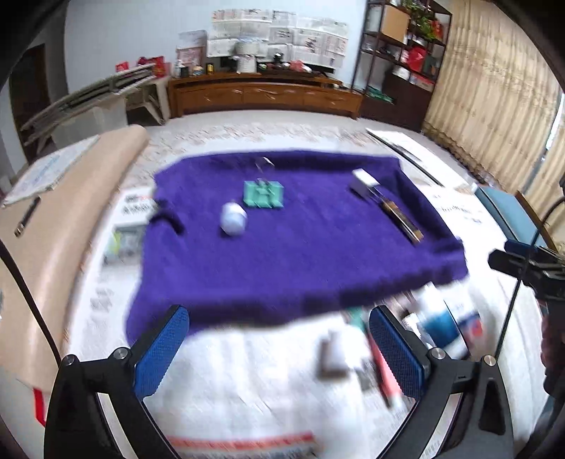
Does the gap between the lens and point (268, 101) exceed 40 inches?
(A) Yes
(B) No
(A)
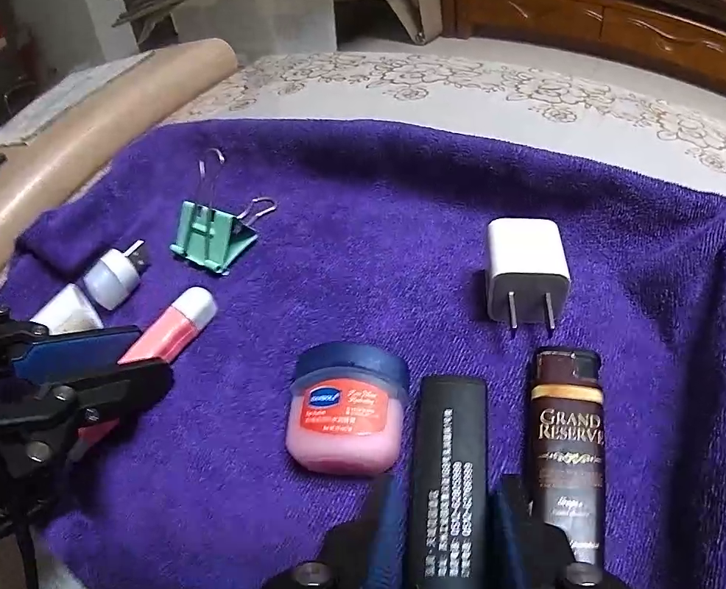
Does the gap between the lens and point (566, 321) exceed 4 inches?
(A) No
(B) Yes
(B)
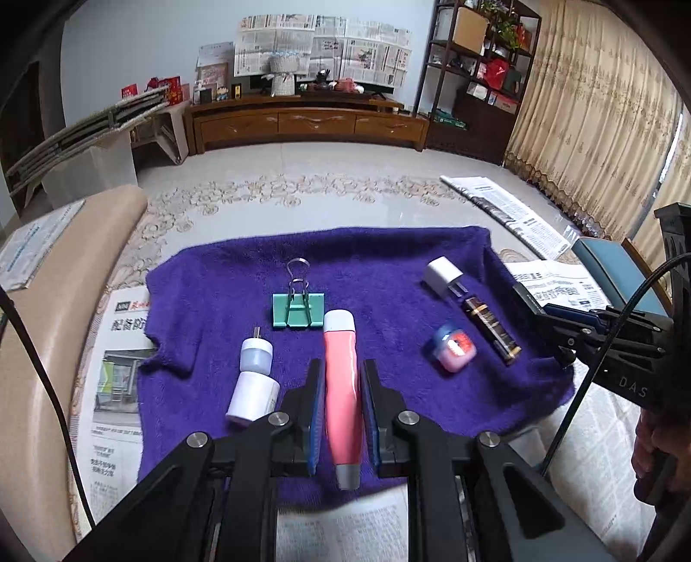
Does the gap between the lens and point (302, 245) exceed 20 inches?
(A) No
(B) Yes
(A)
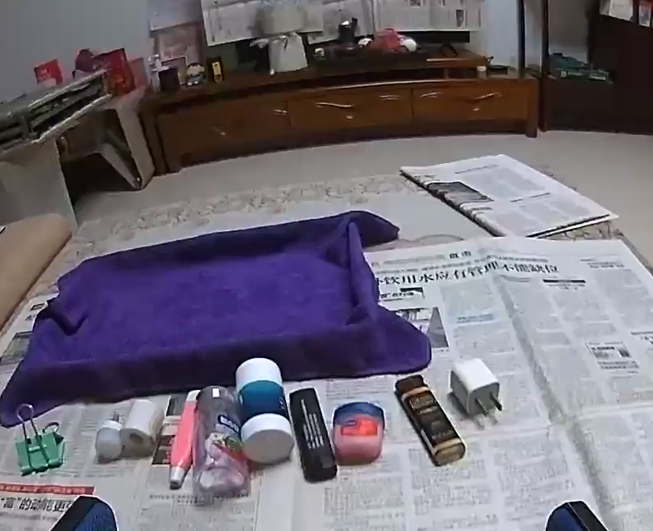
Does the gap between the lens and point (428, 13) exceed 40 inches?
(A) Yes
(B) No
(A)
